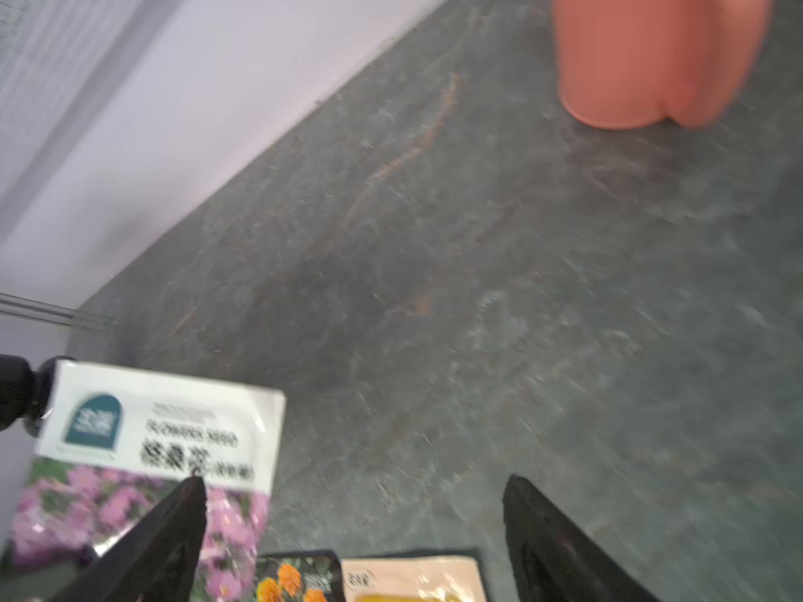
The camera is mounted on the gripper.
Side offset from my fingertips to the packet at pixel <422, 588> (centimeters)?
4.8 centimeters to the right or so.
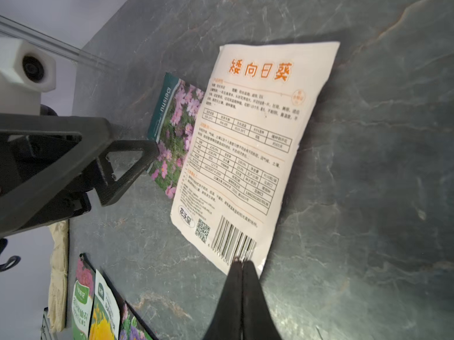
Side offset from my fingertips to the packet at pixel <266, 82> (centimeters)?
1.9 centimeters to the right or so.
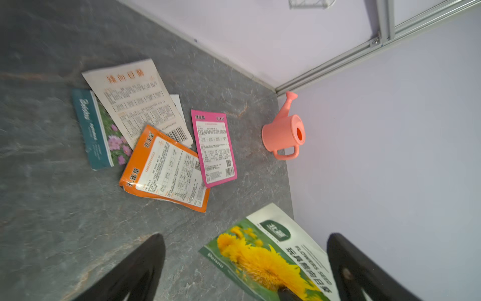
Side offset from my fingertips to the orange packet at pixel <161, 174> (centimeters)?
15.0 centimeters to the left or so.
